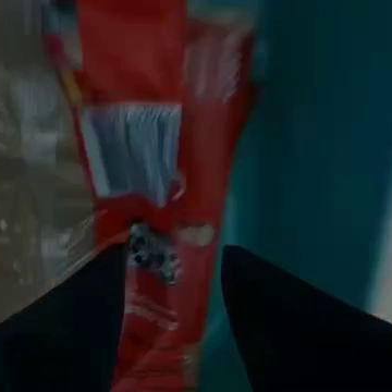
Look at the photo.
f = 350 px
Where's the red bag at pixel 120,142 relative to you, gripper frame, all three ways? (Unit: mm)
19 mm left / 32 mm up / 25 mm forward.
